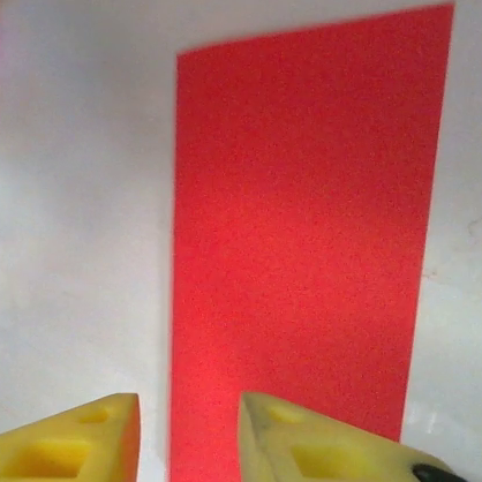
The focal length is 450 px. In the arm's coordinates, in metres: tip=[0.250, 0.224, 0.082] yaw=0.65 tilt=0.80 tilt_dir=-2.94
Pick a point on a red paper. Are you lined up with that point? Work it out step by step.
Red paper: pixel (309, 127)
Where the gripper would land if lowered vertically: (347, 330)
Gap right in the picture ~ -0.017 m
Gap up in the picture ~ 0.066 m
Picture right, in the arm's axes = (cos(yaw), sin(yaw)) = (cos(0.65), sin(0.65)) = (0.796, 0.605)
Picture up, in the arm's axes = (-sin(yaw), cos(yaw)) = (-0.605, 0.796)
Move = gap right * picture right + gap up * picture up = -0.017 * (0.796, 0.605) + 0.066 * (-0.605, 0.796) = (-0.053, 0.042) m
Target = tip + move = (0.250, 0.224) + (-0.053, 0.042) = (0.197, 0.266) m
Length of the move = sqrt((-0.053)**2 + 0.042**2) = 0.068 m
Lined up (within 0.02 m)? 0.068 >= 0.02, so no
